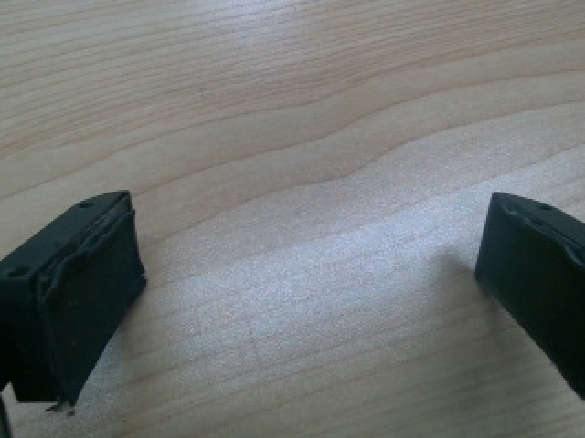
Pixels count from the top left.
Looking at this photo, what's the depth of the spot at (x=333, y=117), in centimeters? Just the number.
12.1

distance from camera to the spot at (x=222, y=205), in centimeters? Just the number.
10.8

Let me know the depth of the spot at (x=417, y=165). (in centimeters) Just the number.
11.5

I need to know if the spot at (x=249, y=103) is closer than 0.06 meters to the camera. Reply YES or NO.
NO

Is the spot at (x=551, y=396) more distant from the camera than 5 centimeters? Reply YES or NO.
YES

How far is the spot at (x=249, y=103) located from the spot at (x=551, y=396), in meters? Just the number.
0.110

